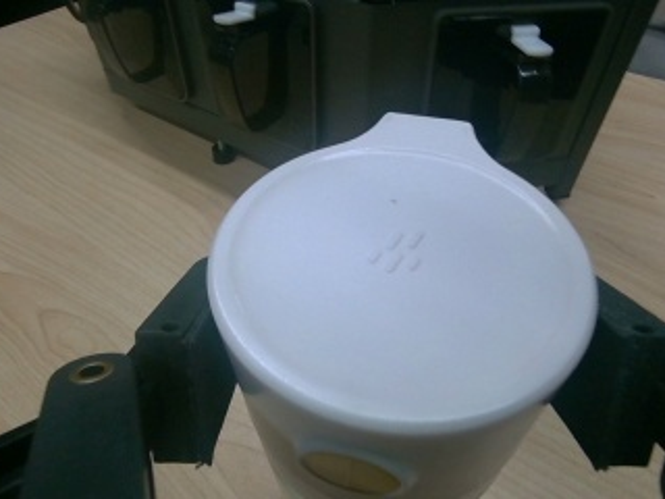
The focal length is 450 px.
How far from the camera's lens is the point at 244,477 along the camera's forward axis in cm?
19.8

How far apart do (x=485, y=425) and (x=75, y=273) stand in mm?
288

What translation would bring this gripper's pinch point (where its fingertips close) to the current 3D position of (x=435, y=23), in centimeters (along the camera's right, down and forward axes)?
(3.4, -10.6, 8.6)

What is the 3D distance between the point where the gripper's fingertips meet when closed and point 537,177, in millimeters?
209

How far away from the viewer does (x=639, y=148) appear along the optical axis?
14.20 inches

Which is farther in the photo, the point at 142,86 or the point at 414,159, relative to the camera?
the point at 142,86

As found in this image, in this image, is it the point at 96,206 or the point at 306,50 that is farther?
the point at 96,206

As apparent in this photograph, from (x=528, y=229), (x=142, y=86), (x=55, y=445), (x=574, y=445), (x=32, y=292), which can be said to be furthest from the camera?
(x=142, y=86)

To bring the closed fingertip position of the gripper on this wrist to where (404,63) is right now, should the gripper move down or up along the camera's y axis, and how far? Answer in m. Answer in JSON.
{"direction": "up", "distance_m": 0.093}

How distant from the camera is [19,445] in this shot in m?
0.064

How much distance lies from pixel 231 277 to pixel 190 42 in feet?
0.889

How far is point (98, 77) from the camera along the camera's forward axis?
46.1 centimetres

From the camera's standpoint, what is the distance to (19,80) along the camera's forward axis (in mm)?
461

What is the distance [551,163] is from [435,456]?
0.257 m

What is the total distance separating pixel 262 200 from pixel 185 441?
41 millimetres

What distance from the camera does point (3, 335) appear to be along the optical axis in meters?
0.250

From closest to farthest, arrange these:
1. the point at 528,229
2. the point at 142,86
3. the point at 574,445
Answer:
the point at 528,229 → the point at 574,445 → the point at 142,86

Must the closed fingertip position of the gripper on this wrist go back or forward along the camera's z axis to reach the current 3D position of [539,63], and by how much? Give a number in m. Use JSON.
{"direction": "forward", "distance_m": 0.089}

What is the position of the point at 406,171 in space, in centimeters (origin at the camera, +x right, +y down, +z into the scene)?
(1.3, -1.4, 8.1)

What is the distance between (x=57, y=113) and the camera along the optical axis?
0.414 metres

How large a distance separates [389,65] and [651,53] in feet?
7.547

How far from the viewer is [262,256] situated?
0.069 metres

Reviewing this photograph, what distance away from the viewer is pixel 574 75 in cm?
22.5

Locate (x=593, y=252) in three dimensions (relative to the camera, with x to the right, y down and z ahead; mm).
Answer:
(167, 2, 284)

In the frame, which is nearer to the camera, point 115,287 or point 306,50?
point 306,50

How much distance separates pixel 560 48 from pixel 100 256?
286 millimetres

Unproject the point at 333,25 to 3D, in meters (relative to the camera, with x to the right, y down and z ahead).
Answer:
(0.001, -0.103, 0.208)
